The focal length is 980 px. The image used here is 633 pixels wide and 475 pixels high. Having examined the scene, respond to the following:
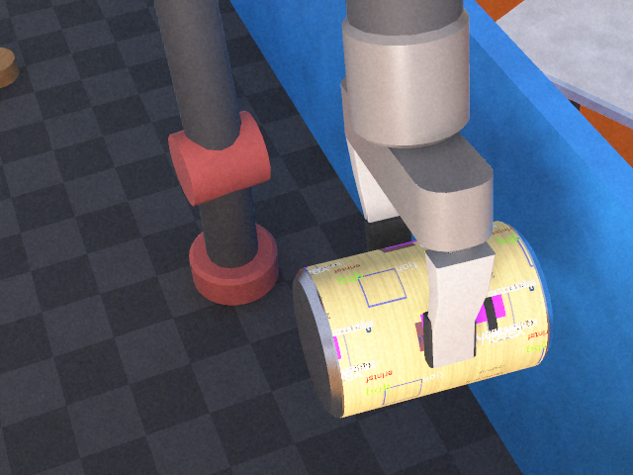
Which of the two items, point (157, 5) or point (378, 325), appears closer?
point (378, 325)

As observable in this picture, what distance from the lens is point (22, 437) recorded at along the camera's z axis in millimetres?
794

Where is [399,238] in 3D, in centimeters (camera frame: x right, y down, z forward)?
(4.2, 0.1, 50.2)

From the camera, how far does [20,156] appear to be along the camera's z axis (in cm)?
103.1

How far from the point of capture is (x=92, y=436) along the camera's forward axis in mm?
792

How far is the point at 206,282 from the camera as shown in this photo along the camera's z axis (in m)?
0.86

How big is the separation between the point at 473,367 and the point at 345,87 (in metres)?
0.14

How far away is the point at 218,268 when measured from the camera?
86.5 centimetres

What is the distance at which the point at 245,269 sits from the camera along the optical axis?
2.832 ft

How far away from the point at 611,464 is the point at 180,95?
1.324 feet

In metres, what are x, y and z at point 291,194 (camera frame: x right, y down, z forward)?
(-0.025, -0.043, 0.976)

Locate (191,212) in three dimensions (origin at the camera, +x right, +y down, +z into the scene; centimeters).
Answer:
(-12.3, -2.5, 96.4)

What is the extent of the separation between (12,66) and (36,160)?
0.496ft

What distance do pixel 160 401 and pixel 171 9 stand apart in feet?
1.05

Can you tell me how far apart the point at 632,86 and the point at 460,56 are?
139.3cm

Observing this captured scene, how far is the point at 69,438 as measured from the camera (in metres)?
0.79

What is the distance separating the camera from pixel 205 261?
872 millimetres

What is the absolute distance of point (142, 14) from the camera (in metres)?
1.20

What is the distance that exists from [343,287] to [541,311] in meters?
0.09
